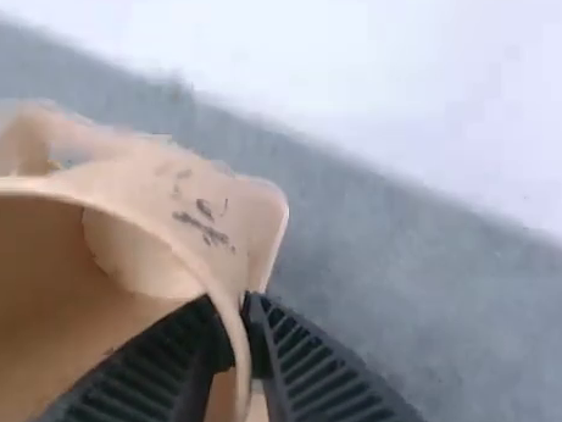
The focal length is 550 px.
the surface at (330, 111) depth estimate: 52 centimetres.
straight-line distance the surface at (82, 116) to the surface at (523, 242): 42 centimetres.
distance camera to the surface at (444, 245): 49 centimetres.
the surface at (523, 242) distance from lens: 52 centimetres.
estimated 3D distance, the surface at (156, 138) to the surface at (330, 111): 16 centimetres.
